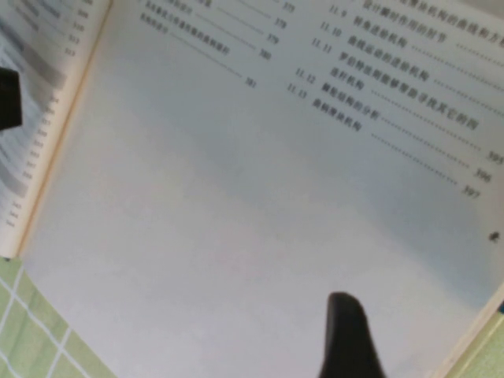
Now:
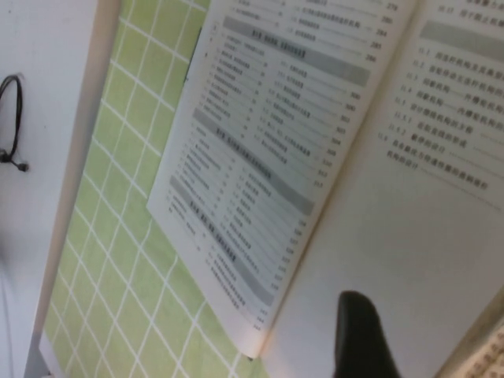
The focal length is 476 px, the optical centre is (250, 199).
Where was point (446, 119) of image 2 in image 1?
out of view
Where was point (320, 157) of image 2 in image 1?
[70, 19]
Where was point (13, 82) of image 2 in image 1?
out of view
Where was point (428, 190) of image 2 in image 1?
[178, 55]
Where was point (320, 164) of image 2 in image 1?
[71, 28]
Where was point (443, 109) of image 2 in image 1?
out of view
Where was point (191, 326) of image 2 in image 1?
out of view
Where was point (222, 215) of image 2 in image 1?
out of view
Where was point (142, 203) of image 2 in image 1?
out of view
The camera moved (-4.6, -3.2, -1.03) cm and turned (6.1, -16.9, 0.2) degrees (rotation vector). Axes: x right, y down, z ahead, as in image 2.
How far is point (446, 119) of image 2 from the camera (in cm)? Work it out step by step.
Same point in image 1: out of view, so can't triangulate
Depth by eye ≈ 19.6 cm
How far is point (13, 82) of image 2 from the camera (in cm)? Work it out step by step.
Same point in image 1: out of view, so can't triangulate
Depth by eye ≈ 57.7 cm
